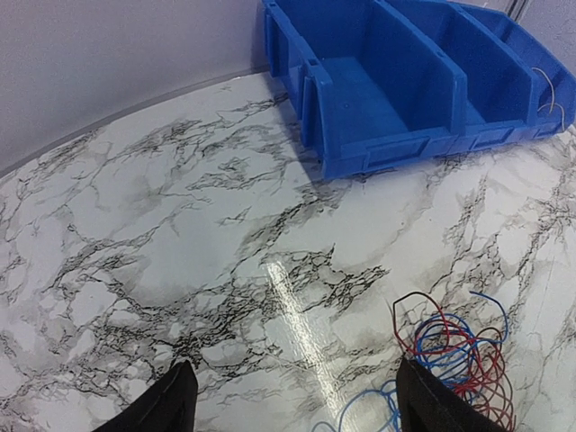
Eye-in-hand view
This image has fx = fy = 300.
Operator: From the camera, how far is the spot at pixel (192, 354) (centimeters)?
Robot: 23.5 cm
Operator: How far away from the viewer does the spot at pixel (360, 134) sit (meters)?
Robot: 0.342 m
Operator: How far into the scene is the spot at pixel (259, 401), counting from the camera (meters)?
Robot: 0.220 m
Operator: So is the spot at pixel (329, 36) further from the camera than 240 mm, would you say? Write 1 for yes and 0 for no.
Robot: 1
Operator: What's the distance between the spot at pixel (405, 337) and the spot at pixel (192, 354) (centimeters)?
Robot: 18.8 cm
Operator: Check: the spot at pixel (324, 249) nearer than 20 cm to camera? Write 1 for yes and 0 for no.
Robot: 0
